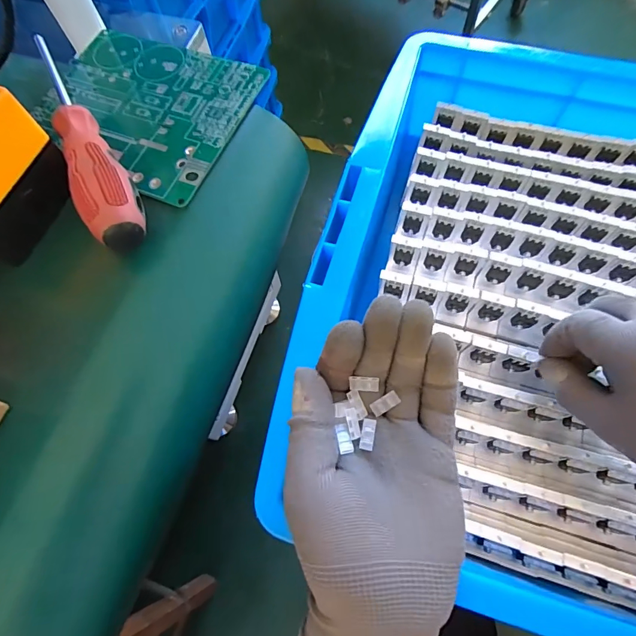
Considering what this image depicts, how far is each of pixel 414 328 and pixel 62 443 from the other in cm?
19.7

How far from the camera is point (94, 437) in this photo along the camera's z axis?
22.9 centimetres

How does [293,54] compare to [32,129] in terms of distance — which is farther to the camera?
[293,54]

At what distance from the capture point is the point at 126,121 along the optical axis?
277 mm

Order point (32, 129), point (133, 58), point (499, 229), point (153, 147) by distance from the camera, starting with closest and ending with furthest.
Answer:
point (32, 129) → point (153, 147) → point (133, 58) → point (499, 229)

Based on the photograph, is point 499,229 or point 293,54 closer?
point 499,229

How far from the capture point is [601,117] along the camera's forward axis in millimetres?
380

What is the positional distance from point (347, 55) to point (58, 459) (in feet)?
5.783

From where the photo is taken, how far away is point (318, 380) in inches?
8.71

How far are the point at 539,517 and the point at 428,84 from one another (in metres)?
0.386

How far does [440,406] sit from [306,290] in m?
0.118

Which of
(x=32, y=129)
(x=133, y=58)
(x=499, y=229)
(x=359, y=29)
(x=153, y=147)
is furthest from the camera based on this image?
(x=359, y=29)

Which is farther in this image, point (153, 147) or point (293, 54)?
point (293, 54)

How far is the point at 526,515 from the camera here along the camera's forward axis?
0.298 metres

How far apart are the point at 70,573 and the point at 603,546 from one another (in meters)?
0.335

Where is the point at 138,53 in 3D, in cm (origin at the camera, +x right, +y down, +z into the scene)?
(-13.1, -19.3, 30.2)

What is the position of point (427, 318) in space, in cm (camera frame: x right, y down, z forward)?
(5.8, 0.0, 21.8)

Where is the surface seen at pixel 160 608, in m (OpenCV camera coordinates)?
(-0.276, 0.509, 0.722)

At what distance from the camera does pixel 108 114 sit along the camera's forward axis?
281 mm

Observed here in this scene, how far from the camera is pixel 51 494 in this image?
8.42 inches

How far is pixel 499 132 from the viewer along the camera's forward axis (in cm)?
38.7

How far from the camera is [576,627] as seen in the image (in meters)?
0.227

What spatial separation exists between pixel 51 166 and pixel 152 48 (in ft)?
0.431
